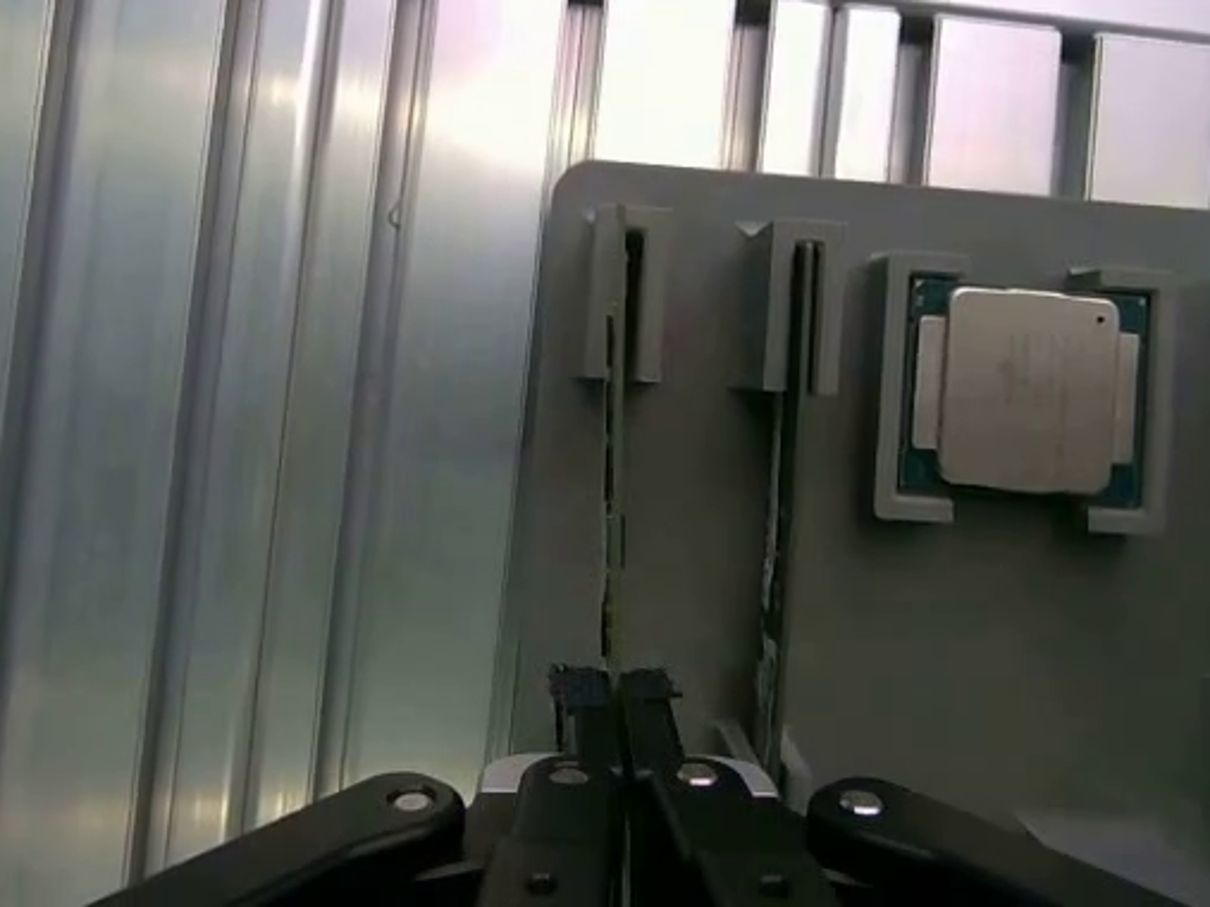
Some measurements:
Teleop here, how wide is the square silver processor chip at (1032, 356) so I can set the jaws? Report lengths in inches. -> 1.5 inches or so.
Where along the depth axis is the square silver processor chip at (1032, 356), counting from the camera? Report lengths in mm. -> Its depth is about 201 millimeters.
